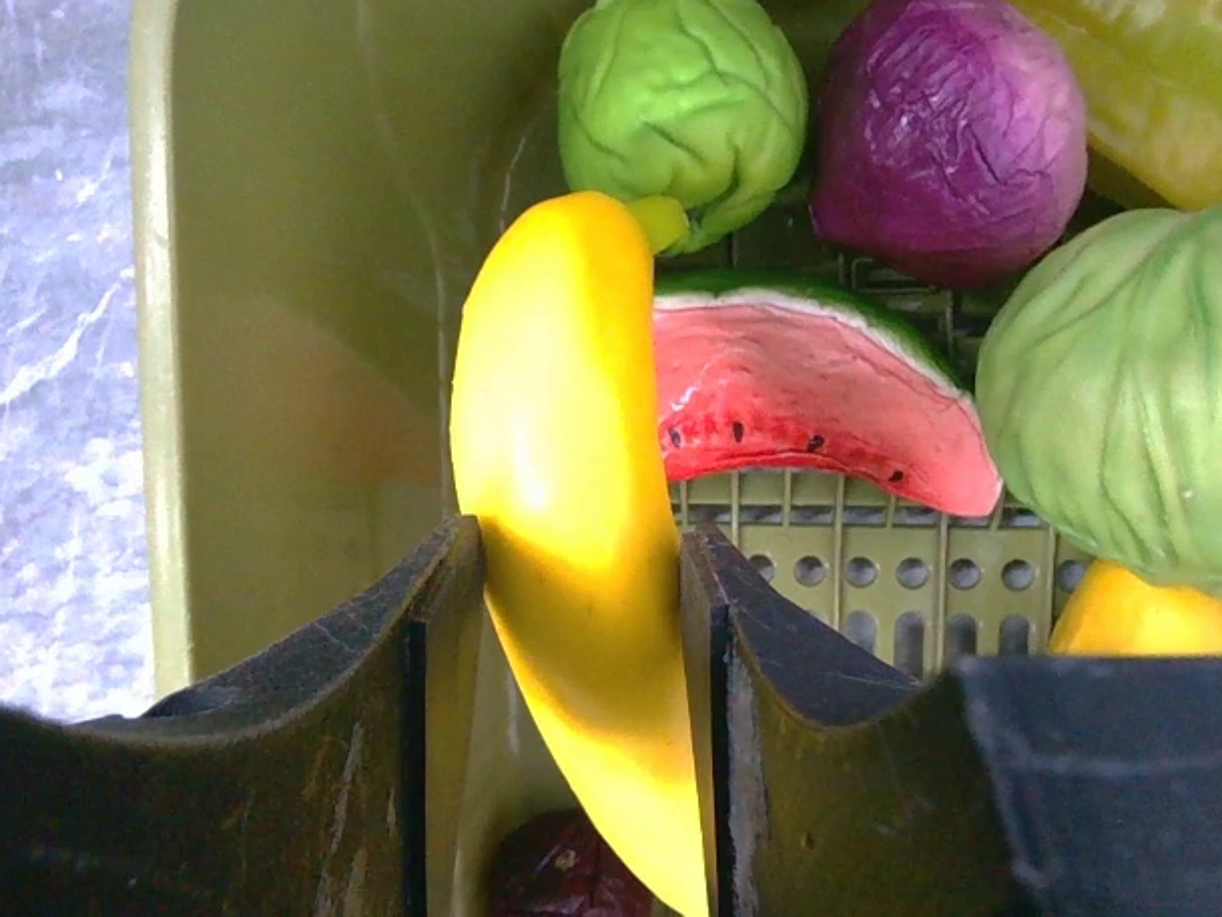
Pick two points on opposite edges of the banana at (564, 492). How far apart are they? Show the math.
Real span ≈ 11.5 cm
Edges: (536, 204), (598, 831)
Span in the image = sqrt((598 - 536)^2 + (831 - 204)^2) = 630 px
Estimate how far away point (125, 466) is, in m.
0.33
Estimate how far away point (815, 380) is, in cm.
23.4
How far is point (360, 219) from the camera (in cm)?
19.5
